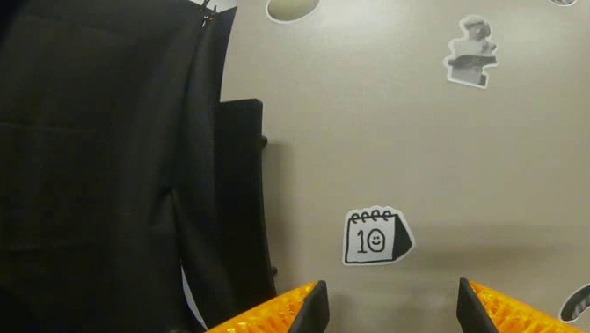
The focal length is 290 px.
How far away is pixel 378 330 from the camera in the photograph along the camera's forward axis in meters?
0.16

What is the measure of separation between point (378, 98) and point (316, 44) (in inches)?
2.36

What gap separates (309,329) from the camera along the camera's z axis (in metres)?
0.11

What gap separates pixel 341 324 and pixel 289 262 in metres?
0.06

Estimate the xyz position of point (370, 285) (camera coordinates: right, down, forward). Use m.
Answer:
(0.042, 0.085, 0.156)

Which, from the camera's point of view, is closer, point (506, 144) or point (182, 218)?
point (506, 144)

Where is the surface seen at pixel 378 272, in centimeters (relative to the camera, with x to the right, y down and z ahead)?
(4.7, 7.4, 15.5)

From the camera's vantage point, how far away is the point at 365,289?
6.20 inches

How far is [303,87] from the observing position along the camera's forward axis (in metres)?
0.17

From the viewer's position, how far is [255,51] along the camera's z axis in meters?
0.18

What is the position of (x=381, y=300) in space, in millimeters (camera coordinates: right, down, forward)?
(48, 98, 155)

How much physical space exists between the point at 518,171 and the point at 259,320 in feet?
0.55

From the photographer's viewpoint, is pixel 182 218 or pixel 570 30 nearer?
pixel 570 30

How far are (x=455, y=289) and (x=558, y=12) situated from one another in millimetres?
248

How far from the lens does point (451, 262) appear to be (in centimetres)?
14.0

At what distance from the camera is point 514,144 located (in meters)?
0.13

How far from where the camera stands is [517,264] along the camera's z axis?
0.12 m

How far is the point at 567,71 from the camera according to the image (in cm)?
11.0

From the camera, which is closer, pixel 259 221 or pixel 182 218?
pixel 259 221

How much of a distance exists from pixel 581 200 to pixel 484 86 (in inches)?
4.39

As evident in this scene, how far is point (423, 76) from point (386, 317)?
0.18 metres
